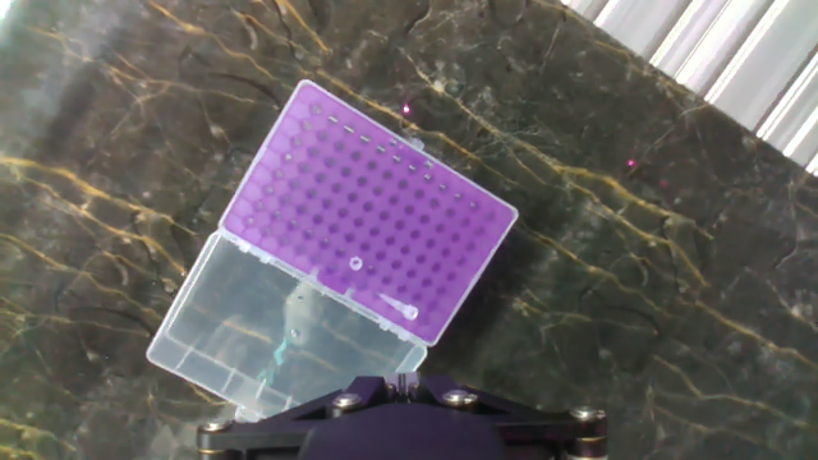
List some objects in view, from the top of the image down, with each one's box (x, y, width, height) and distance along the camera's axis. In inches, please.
- white corrugated panel: [562, 0, 256, 170], 12.8 in
- purple pipette tip box: [220, 80, 298, 265], 10.9 in

